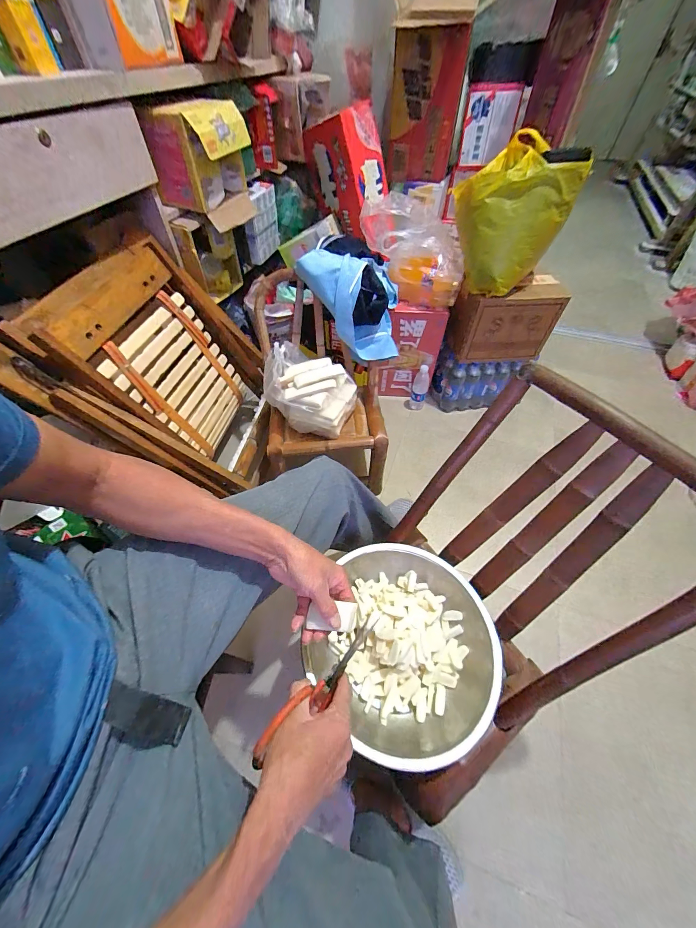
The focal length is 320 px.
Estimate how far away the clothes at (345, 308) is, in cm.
93.2
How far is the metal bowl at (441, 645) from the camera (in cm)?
59.0
